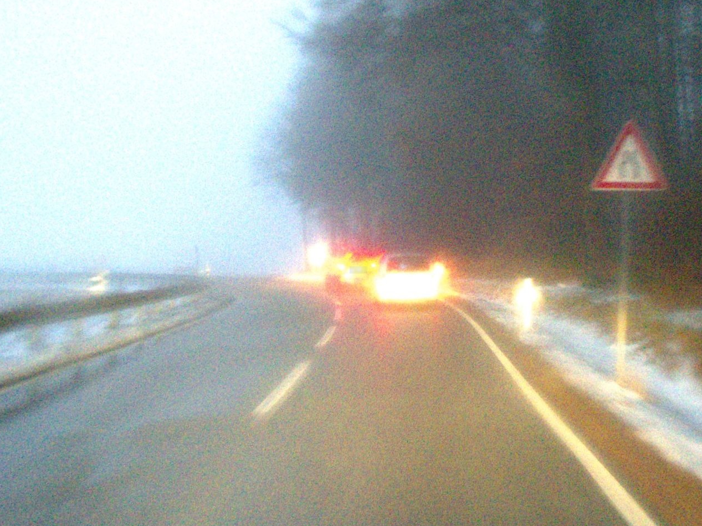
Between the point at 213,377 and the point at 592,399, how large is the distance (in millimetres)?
4632

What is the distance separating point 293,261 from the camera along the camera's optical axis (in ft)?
178

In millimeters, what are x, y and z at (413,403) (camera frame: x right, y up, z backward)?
(620, -1340, -8927)

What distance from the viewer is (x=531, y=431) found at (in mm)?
7630

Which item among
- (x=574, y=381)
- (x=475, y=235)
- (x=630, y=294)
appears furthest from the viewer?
(x=475, y=235)

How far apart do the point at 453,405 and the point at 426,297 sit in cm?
1341

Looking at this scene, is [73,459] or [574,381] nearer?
[73,459]

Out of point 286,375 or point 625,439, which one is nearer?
point 625,439

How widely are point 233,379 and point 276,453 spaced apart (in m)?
4.12

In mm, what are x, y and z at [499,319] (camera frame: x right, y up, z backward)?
(3105, -1137, -18606)

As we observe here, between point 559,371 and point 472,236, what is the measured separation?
113 ft

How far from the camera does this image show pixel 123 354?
14.3 m

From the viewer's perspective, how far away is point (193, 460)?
22.1 ft

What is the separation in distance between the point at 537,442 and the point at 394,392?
9.08 ft

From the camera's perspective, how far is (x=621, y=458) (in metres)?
6.65

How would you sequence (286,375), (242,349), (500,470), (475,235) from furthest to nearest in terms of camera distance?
1. (475,235)
2. (242,349)
3. (286,375)
4. (500,470)

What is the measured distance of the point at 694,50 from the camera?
50.9 feet

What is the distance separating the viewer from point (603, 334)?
59.6ft

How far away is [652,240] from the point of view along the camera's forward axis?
20.9 m

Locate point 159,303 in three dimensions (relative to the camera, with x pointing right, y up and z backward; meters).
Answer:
(-4.57, -0.93, -21.88)

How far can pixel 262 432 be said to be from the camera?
7.71 meters

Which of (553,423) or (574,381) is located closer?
(553,423)

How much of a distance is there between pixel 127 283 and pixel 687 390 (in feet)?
31.8
